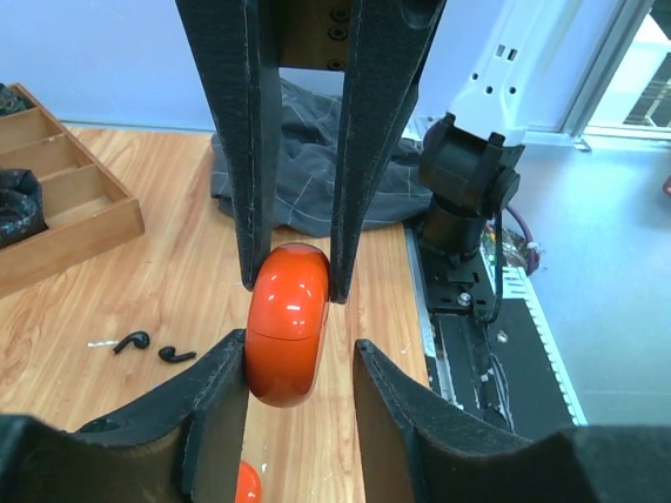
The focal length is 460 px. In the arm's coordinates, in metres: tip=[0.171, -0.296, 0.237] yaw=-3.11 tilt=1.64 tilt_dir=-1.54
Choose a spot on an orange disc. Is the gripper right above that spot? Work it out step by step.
Orange disc: pixel (288, 310)
Spot straight below the gripper: (299, 343)
Offset right in the picture ≈ -0.003 m
Offset up in the picture ≈ -0.012 m (measured in the arm's xy plane; from this camera angle, the point appears above the landing spot)
Picture right, in the arm's axes = (cos(yaw), sin(yaw)) = (cos(-3.11), sin(-3.11)) = (-1.000, -0.032)
Picture up, in the arm's axes = (-sin(yaw), cos(yaw)) = (0.032, -1.000)
Move = offset right * picture right + offset up * picture up = -0.003 * (-1.000, -0.032) + (-0.012) * (0.032, -1.000) = (0.003, 0.012) m
Target = tip + move = (0.171, -0.296) + (0.003, 0.012) = (0.174, -0.284) m
Length of the move = sqrt(0.003^2 + 0.012^2) = 0.012 m
Lined up (within 0.02 m)? 0.012 < 0.02, so yes
